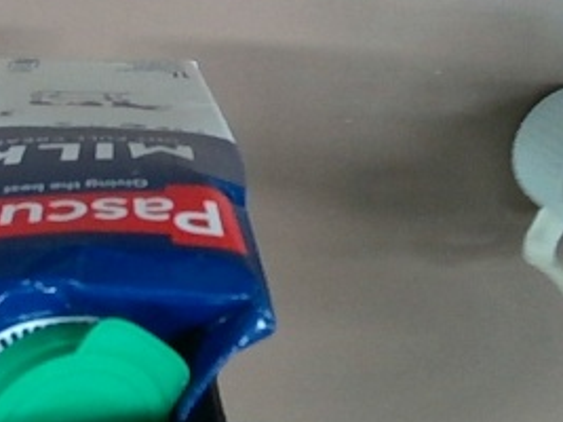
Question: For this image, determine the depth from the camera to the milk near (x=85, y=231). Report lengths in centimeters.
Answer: Roughly 12.6 centimeters.

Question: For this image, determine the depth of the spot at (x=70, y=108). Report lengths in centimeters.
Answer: Roughly 17.7 centimeters.

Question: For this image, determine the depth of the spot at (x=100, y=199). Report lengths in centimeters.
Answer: Roughly 13.7 centimeters.

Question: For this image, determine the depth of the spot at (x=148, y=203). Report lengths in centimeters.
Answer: Roughly 13.7 centimeters.

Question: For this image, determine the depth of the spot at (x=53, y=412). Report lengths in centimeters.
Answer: Roughly 11.2 centimeters.

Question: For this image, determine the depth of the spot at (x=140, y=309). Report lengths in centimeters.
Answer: Roughly 11.9 centimeters.

